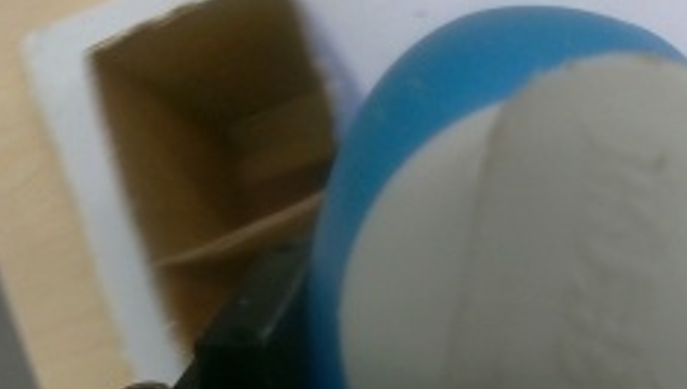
**Could you check which is nearer to the camera, the spot at pixel (x=529, y=296) or the spot at pixel (x=302, y=104)?**
spot at pixel (x=529, y=296)

**what depth is the spot at pixel (x=42, y=219) at
Answer in meters. Leave out the unit.**
0.514

**please estimate depth for the spot at pixel (x=602, y=358)
Answer in meters. Leave out the unit.**
0.058

**Is the spot at pixel (x=325, y=178) farther from the camera than the spot at pixel (x=246, y=51)? Answer yes or no.**
yes

